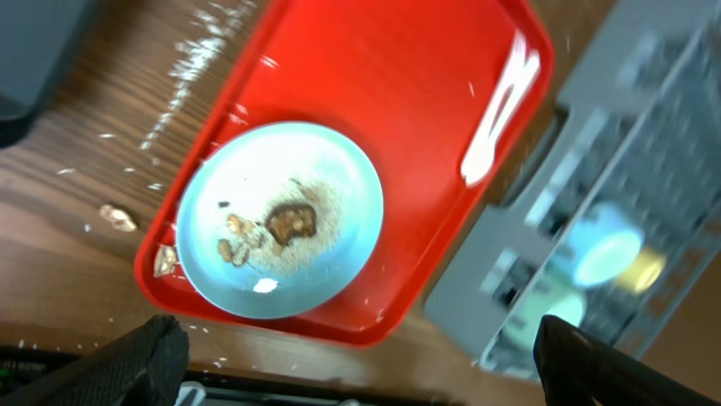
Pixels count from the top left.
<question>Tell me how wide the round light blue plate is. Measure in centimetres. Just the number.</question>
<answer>18.2</answer>
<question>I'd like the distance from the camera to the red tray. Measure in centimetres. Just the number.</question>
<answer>31.7</answer>
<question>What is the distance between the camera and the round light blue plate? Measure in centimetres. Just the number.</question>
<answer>30.4</answer>
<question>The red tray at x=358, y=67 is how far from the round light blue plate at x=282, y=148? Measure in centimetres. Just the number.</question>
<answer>9.7</answer>
